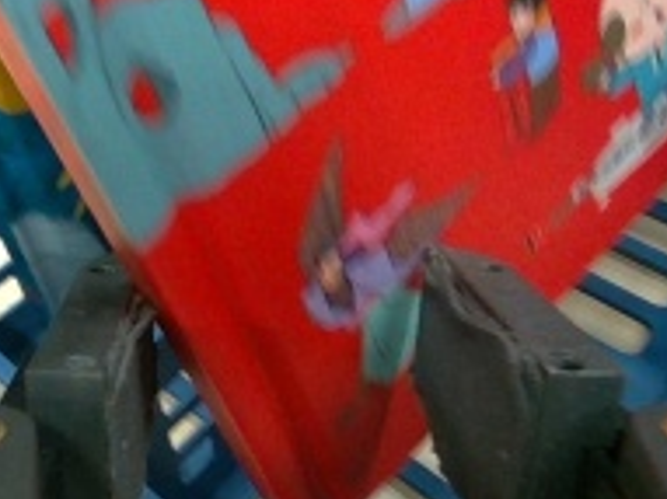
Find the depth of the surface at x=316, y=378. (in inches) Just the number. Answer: 4.0
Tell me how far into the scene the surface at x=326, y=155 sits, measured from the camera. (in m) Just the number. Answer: 0.089
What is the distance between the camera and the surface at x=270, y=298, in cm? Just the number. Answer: 8.8
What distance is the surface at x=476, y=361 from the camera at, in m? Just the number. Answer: 0.082
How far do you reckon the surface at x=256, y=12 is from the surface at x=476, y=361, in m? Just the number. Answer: 0.043
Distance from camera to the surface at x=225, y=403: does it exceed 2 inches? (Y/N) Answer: Y.
